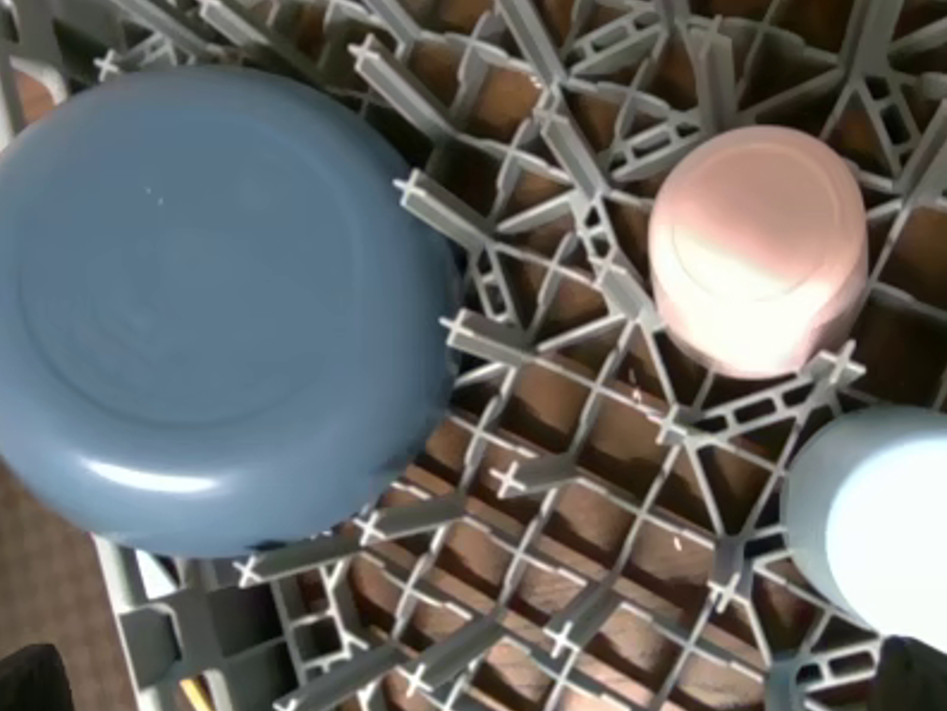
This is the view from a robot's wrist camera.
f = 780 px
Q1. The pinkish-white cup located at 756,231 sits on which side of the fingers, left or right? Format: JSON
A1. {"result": "right"}

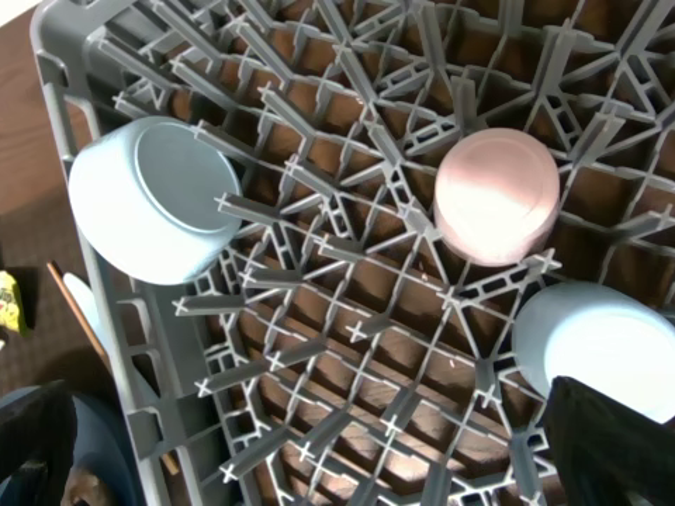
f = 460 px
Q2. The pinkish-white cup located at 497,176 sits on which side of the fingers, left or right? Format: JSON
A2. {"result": "right"}

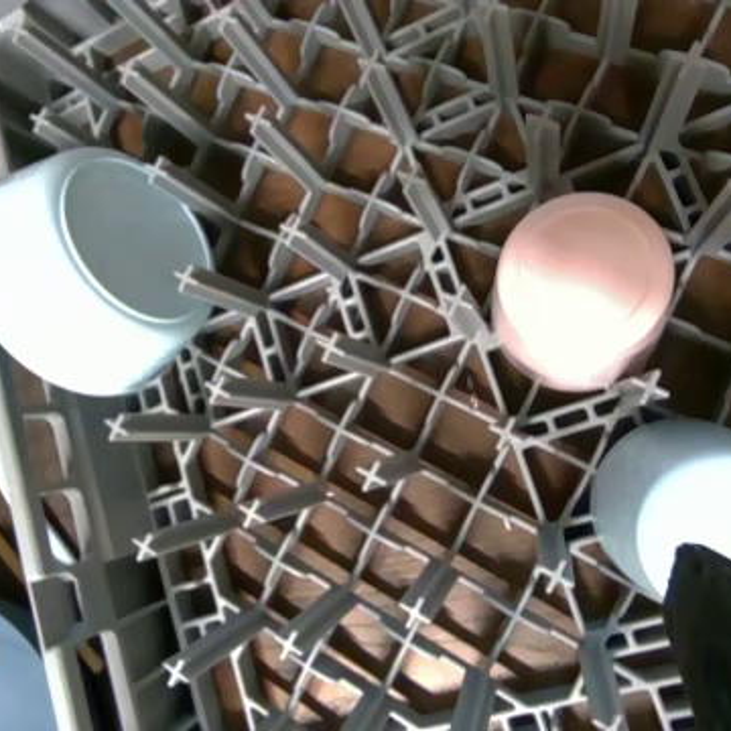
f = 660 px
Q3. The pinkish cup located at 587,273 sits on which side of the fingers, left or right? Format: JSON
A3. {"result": "right"}

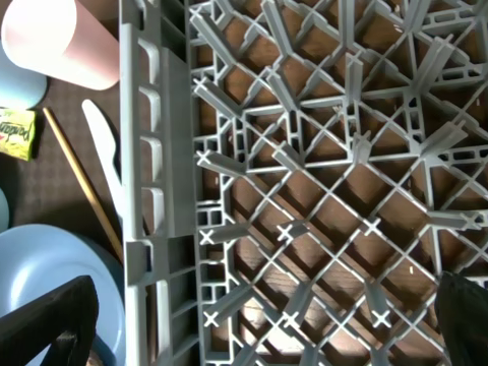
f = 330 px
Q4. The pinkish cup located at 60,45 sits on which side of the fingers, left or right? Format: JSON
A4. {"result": "left"}

